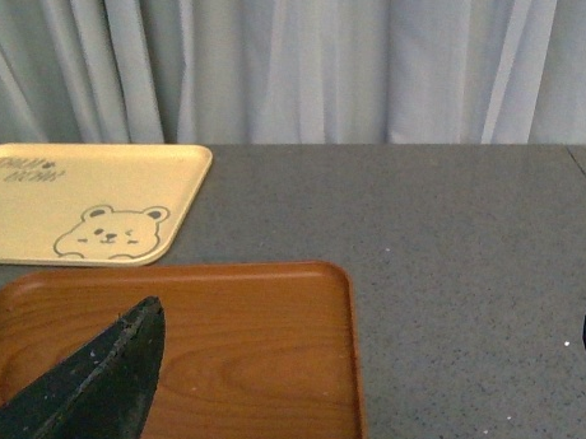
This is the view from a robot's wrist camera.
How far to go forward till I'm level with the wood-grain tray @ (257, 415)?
The forward offset of the wood-grain tray @ (257, 415) from the gripper's fingertips along the tool axis is 5.9 in.
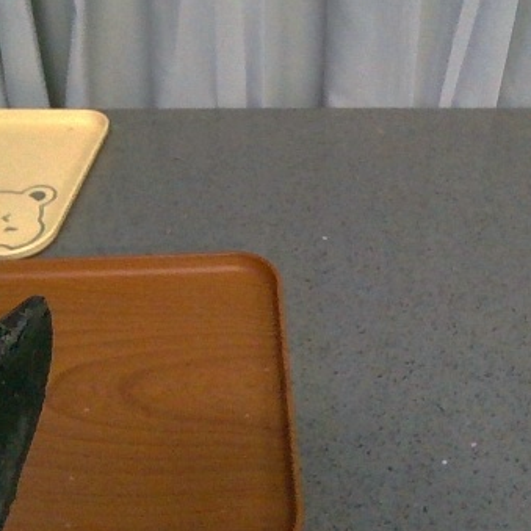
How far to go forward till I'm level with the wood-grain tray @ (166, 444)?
The forward offset of the wood-grain tray @ (166, 444) from the gripper's fingertips along the tool axis is 5.9 in.
